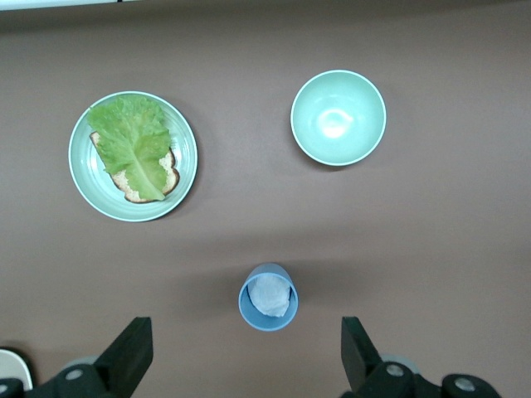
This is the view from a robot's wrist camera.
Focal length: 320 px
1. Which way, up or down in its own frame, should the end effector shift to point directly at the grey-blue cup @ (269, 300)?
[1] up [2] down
[2] down
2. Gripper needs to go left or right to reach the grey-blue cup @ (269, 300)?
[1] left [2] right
[2] right
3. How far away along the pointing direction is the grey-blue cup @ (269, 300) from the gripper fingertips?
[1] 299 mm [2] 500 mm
[1] 299 mm
